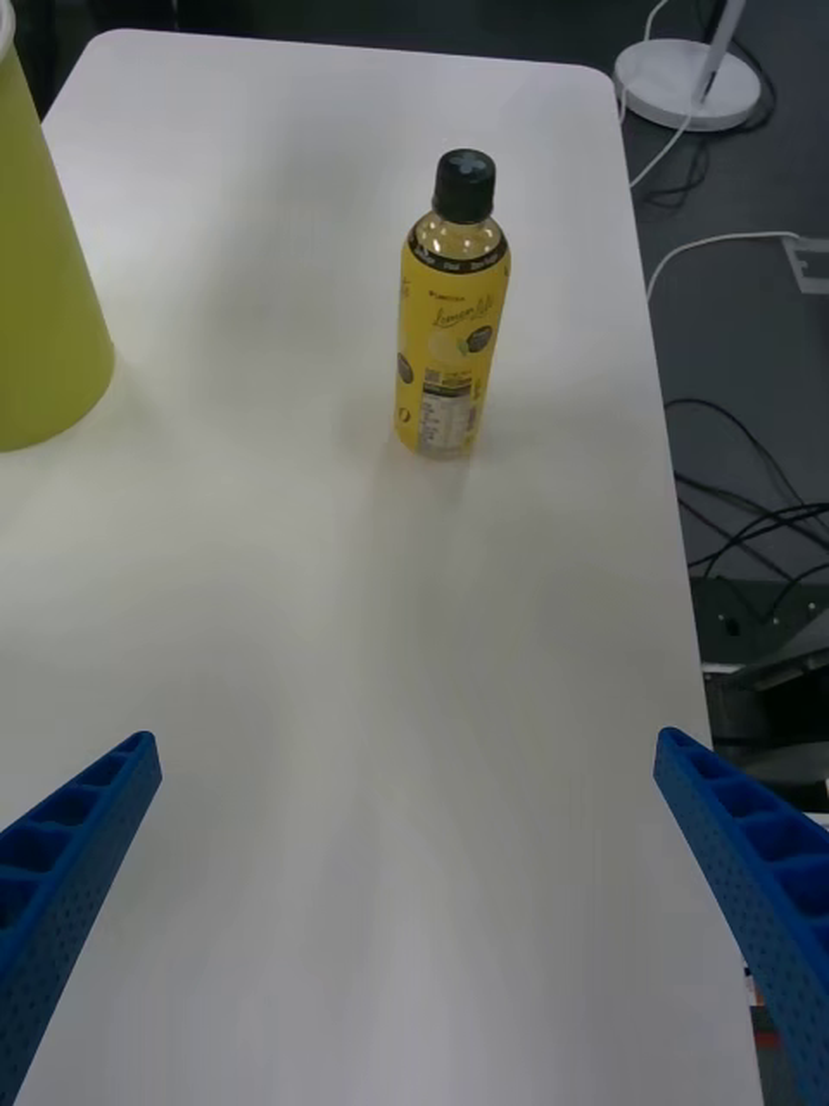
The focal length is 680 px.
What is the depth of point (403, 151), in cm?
67.3
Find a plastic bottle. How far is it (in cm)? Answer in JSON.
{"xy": [453, 313], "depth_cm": 36.2}
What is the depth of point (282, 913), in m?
0.352
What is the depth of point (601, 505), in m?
0.465
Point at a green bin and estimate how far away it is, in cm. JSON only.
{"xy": [35, 296], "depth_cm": 41.2}
